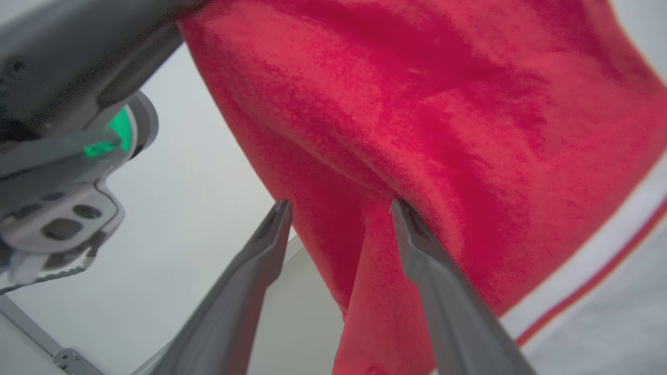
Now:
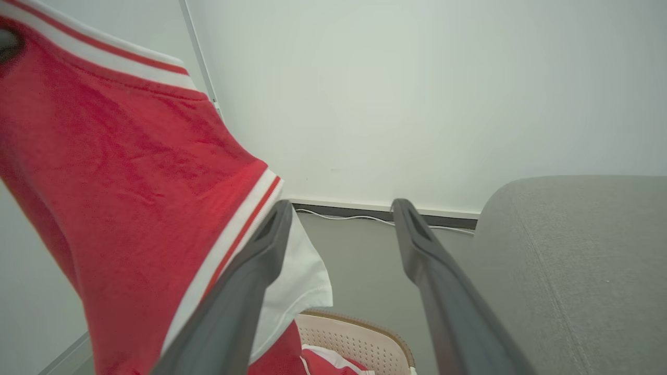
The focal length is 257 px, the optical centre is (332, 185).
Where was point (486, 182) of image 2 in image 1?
out of view
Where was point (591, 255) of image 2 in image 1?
out of view
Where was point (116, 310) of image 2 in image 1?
moved
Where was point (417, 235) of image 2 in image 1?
on the gripper
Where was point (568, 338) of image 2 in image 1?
out of view
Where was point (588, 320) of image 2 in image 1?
out of view
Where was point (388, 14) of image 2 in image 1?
out of view
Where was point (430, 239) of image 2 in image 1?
on the gripper
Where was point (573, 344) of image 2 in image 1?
out of view
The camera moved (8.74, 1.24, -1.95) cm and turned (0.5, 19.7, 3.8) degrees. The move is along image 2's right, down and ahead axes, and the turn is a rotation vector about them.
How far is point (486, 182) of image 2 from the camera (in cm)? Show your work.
Same point in image 1: out of view, so can't triangulate
Depth by eye ≈ 75.7 cm
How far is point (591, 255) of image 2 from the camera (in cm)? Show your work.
Same point in image 1: out of view, so can't triangulate
Depth by eye ≈ 29.0 cm
